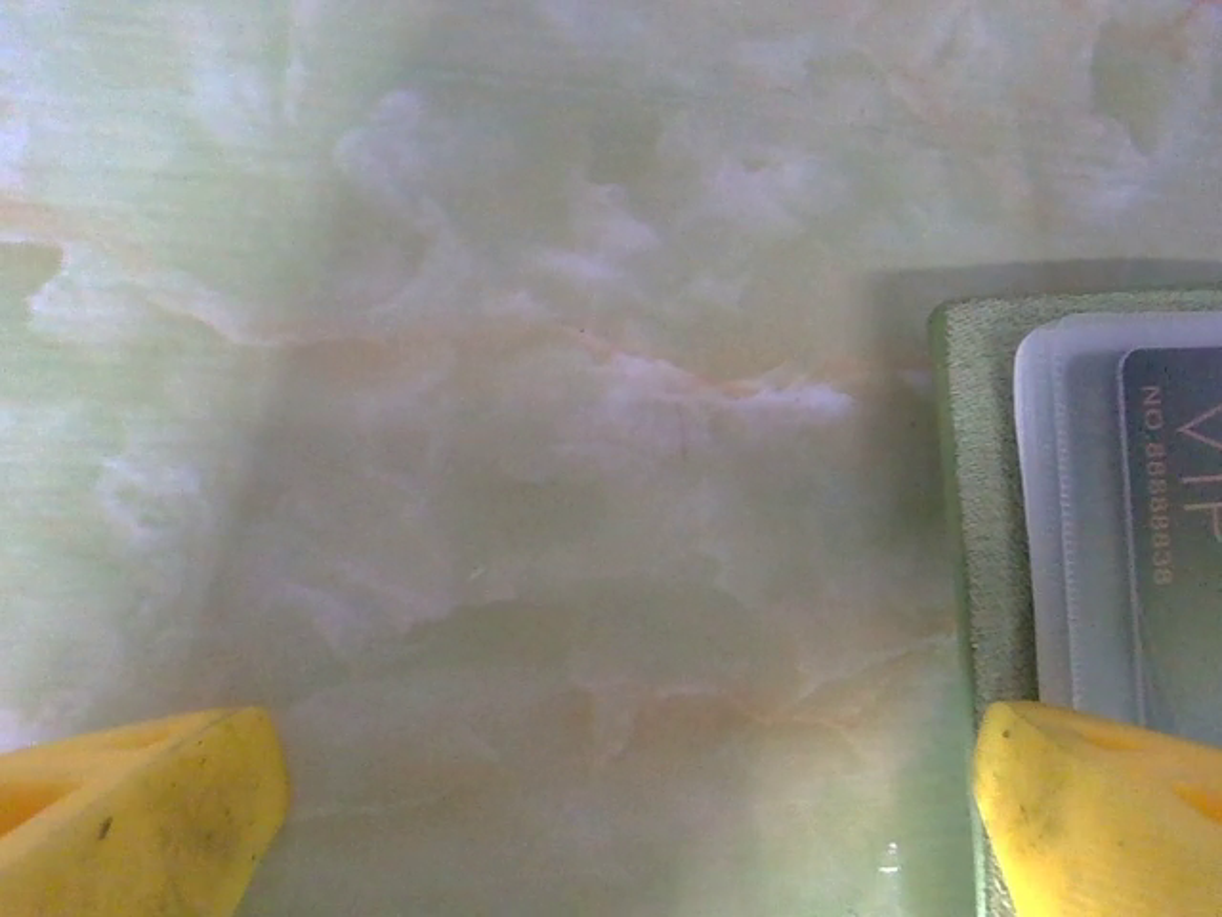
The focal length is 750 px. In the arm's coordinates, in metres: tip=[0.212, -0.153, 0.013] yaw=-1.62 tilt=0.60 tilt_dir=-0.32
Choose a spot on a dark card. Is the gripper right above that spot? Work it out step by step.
Dark card: pixel (1169, 383)
Going straight down, the gripper lands at: (613, 684)
Offset right in the picture ≈ 0.069 m
Offset up in the picture ≈ 0.039 m
Picture right, in the arm's axes = (cos(yaw), sin(yaw)) = (cos(-1.62), sin(-1.62)) = (-0.049, -0.999)
Picture up, in the arm's axes = (-sin(yaw), cos(yaw)) = (0.999, -0.049)
Move = offset right × picture right + offset up × picture up = 0.069 × (-0.049, -0.999) + 0.039 × (0.999, -0.049) = (0.036, -0.071) m
New position = tip + move = (0.212, -0.153) + (0.036, -0.071) = (0.248, -0.224) m
Length of the move = √(0.036² + (-0.071)²) = 0.080 m
Lined up (within 0.02 m)? 0.080 ≥ 0.02, so no
